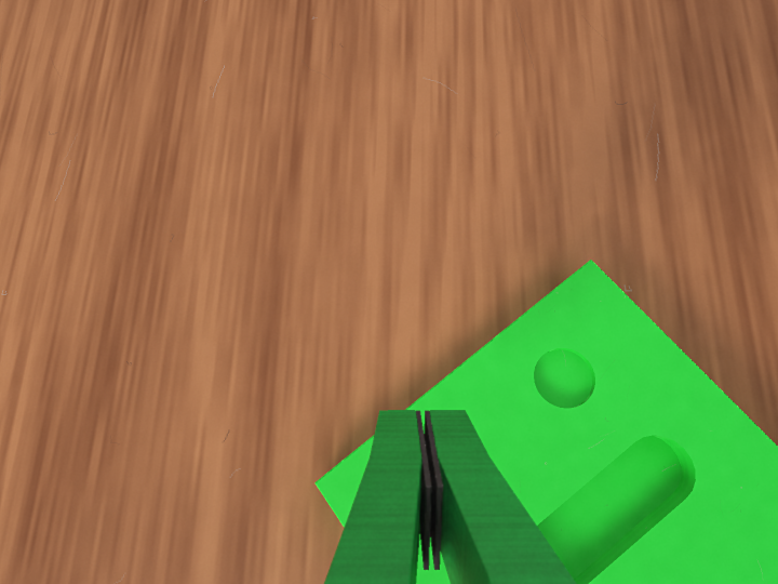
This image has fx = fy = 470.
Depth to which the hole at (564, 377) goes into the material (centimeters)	0.4cm
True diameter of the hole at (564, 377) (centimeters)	2.1cm
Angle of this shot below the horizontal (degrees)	74 degrees
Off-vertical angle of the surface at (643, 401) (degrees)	90 degrees
